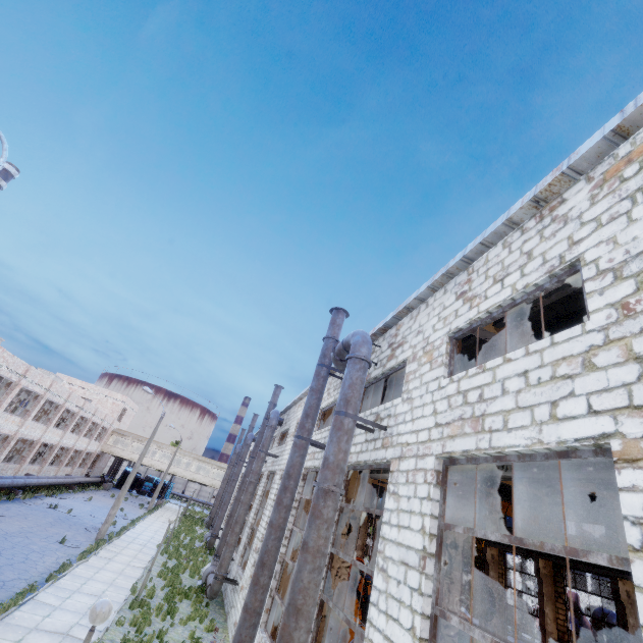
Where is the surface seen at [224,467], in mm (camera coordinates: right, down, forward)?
(-15432, 23304, 52050)

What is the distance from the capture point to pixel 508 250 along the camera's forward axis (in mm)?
6136

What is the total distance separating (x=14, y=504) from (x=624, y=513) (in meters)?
35.1

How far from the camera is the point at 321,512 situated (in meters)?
6.86

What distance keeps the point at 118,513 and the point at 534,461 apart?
4180 cm

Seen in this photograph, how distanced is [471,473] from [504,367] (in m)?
2.31

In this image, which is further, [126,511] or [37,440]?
[126,511]

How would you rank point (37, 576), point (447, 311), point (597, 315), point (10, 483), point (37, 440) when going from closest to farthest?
point (597, 315), point (447, 311), point (37, 576), point (10, 483), point (37, 440)

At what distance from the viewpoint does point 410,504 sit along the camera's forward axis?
5.96m

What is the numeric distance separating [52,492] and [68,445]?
6222 mm

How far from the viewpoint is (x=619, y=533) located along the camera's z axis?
17.6m

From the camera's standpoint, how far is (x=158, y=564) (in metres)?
21.2

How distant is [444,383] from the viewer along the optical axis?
21.0 ft

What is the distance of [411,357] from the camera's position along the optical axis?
824cm

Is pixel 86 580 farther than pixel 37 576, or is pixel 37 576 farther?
pixel 86 580

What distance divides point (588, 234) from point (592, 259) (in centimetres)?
45

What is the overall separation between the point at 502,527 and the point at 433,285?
25685 millimetres

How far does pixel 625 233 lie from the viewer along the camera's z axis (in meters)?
4.04

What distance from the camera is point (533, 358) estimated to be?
4.62 metres

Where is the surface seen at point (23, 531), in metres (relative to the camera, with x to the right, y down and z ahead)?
(-17.46, 12.34, 19.11)

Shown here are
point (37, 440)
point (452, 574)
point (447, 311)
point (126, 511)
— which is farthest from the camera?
point (126, 511)

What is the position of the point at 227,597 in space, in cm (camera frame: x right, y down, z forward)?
(-510, 1505, 1778)

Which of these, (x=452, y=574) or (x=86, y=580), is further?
(x=86, y=580)
